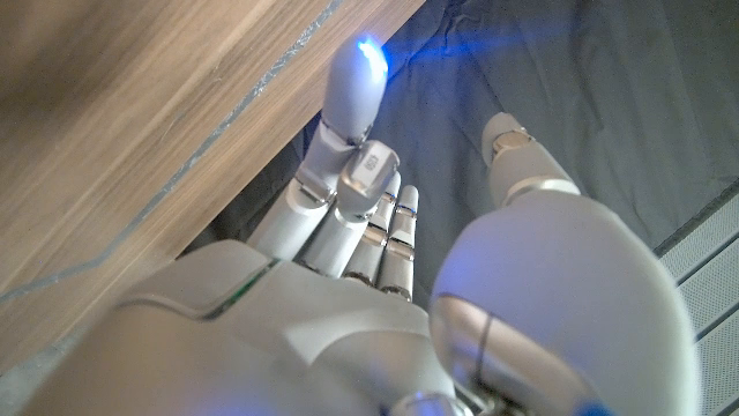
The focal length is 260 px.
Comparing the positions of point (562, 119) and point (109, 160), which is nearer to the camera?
point (109, 160)

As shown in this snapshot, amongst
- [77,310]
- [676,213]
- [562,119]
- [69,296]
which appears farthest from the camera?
[676,213]

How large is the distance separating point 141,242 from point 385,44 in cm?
51.7

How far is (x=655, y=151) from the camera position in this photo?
610mm

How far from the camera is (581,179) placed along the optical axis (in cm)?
60.7

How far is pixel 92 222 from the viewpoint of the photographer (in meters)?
0.227

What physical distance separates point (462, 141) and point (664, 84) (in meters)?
0.481

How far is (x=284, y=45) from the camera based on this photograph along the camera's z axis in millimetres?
243

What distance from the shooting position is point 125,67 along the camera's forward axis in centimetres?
14.2

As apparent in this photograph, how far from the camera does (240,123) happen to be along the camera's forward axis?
0.981ft

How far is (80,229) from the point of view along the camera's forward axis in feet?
0.729

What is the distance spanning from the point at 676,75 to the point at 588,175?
27.1 cm

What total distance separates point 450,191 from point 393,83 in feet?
0.817

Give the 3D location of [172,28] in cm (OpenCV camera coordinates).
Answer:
(-11.4, -9.9, 14.5)

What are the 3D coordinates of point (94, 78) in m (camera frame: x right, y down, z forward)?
(-0.146, -0.067, 0.134)

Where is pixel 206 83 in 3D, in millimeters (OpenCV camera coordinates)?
(-132, -97, 202)

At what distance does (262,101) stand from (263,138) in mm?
112

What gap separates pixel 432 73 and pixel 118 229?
1.832 feet

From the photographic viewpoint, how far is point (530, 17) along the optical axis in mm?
528

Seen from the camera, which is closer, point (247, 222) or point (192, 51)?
point (192, 51)

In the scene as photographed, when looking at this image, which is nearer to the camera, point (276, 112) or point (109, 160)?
point (109, 160)

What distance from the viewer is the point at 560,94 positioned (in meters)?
0.565

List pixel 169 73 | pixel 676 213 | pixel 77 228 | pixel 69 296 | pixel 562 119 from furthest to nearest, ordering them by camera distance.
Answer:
pixel 676 213 > pixel 562 119 > pixel 69 296 > pixel 77 228 > pixel 169 73
